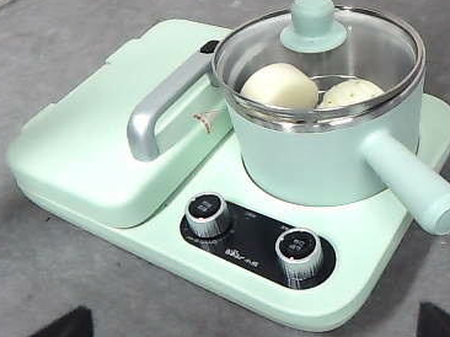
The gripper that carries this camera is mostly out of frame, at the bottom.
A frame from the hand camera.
The gap between the jaw tips and the green knob @ (314, 31) is about 0.317 m.
